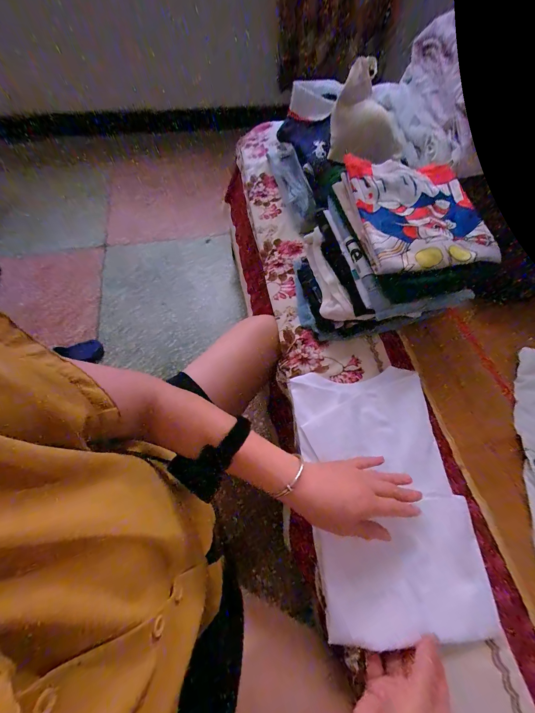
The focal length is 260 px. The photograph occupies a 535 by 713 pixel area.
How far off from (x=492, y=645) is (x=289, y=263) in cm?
65.5

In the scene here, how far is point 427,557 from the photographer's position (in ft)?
1.126

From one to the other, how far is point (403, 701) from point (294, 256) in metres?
0.658

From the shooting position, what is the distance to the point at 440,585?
327mm

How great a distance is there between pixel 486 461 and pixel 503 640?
0.211m

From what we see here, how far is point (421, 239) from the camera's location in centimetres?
39.5

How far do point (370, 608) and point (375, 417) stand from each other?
24.0 centimetres

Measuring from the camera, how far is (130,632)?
0.184 m

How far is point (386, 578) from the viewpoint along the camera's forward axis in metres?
0.342

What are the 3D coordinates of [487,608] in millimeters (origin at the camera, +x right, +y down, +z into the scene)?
(273, 312, 326)

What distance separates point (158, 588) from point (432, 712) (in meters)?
0.293

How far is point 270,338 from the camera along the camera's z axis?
0.519 m

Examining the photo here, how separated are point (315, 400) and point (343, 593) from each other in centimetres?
25.2

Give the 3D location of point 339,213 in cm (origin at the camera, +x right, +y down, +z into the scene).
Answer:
(12.7, -25.4, 46.8)

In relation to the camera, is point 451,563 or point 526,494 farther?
point 526,494

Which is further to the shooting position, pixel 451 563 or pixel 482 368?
pixel 482 368

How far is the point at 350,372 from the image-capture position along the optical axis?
478 millimetres

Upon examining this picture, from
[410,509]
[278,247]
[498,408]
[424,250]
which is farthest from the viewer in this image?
[278,247]

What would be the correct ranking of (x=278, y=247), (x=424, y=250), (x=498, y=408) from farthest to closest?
(x=278, y=247) > (x=498, y=408) > (x=424, y=250)

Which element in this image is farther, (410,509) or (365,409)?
(365,409)

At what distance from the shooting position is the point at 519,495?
1.273ft

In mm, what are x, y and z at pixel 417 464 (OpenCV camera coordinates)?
(225, 163, 397)

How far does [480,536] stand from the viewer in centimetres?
36.5
